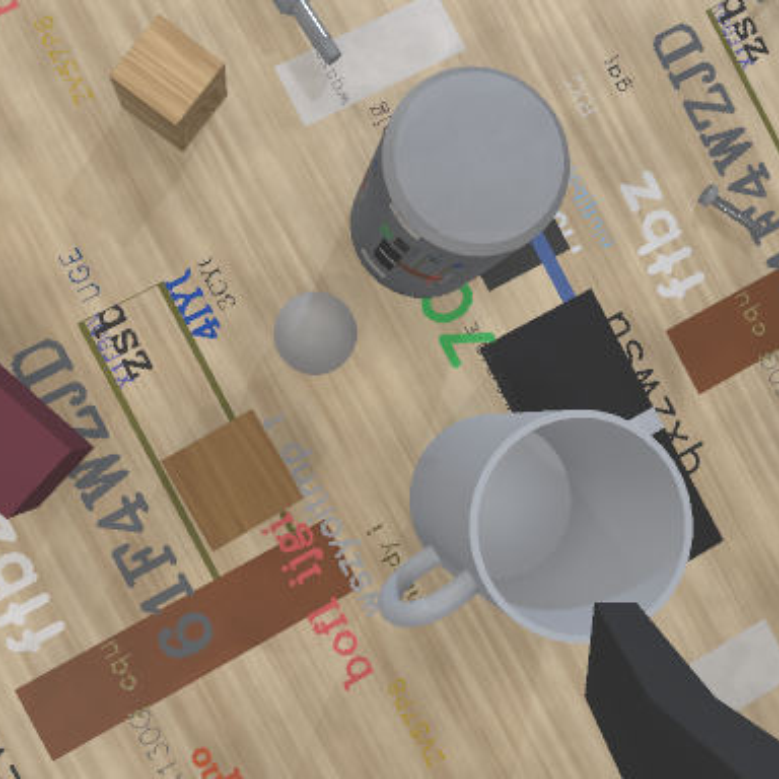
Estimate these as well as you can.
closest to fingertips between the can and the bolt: the can
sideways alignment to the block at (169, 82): left: 66mm
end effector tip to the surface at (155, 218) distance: 317mm
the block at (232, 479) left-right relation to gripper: left
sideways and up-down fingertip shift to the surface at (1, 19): left: 154mm and up: 134mm
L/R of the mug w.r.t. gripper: right
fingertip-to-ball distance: 254mm
